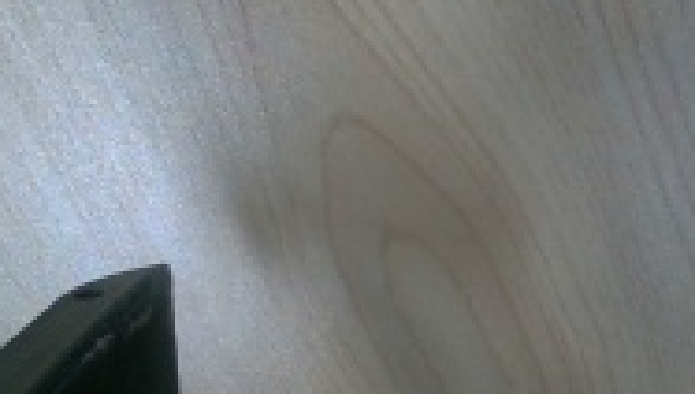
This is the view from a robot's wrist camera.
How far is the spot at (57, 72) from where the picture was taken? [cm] The range from the camera to the spot at (57, 72) is 13.9cm.
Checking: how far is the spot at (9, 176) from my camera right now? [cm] Measured from the camera, the spot at (9, 176) is 14.1cm away.
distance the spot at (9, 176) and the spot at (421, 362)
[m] The distance separating the spot at (9, 176) and the spot at (421, 362) is roughly 0.078m.
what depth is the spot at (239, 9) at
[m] The spot at (239, 9) has a depth from the camera of 0.137m.
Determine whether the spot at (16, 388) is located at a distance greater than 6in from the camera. No.
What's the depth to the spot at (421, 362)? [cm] Along the camera's viewing axis, the spot at (421, 362) is 14.6cm out.
